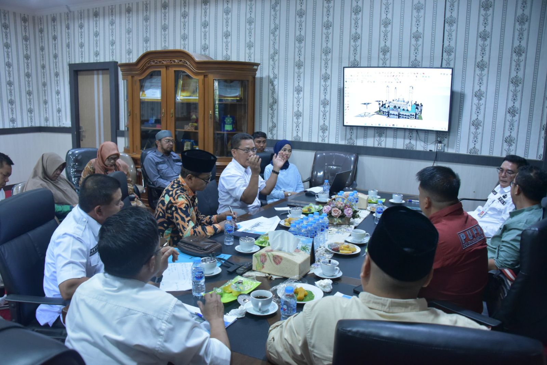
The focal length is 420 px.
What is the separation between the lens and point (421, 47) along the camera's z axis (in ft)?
15.0

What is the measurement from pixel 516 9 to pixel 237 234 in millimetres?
3768

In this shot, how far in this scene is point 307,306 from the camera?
1.18 meters

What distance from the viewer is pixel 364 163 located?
5.03m

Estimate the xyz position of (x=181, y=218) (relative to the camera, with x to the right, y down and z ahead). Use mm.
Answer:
(-539, 207, 2422)

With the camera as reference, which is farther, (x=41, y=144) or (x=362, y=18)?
(x=41, y=144)

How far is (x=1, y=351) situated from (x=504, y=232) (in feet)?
7.53

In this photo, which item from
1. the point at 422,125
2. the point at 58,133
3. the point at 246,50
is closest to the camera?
the point at 422,125

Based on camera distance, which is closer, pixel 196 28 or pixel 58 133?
pixel 196 28

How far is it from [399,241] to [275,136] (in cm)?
447

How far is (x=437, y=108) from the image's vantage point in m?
4.51

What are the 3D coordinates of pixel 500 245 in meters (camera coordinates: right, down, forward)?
(1.19, 0.33, 2.19)

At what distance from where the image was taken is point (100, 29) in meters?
6.47

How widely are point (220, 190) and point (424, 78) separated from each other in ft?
8.62

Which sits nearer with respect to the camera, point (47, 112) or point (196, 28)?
point (196, 28)

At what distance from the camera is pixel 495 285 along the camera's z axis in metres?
2.02

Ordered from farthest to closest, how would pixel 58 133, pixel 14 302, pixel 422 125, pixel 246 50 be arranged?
pixel 58 133, pixel 246 50, pixel 422 125, pixel 14 302

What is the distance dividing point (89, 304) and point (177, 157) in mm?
3987

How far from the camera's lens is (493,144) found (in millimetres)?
4453

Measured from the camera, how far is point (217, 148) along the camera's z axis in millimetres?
5211

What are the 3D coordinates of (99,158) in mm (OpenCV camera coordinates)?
(-1751, -238, 4188)

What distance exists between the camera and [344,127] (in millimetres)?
5078

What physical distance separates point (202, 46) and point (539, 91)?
162 inches
